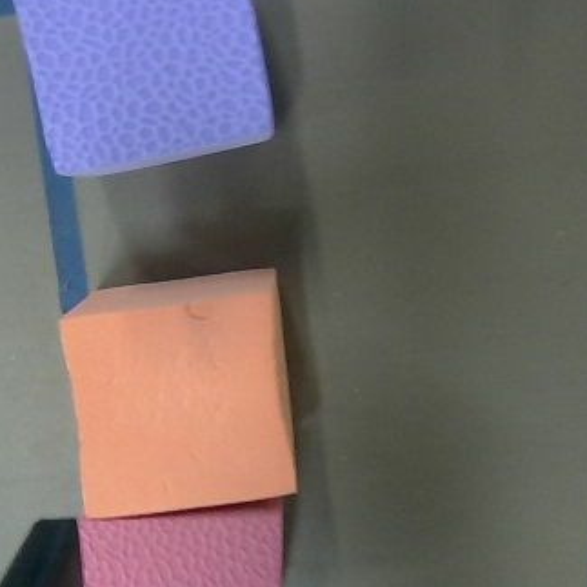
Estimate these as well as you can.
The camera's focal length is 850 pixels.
The red-pink block seen at (x=180, y=584) lies at roughly 24.9 centimetres from the camera.
Relative to where the gripper currently aims, the purple block seen at (x=137, y=17) lies 4.8 centimetres left and 10.4 centimetres up.
The lateral move that lines the hand up with the red-pink block seen at (x=180, y=584) is 4.1 centimetres left.
Horizontally, the orange block seen at (x=177, y=362) is offset from the gripper to the left.
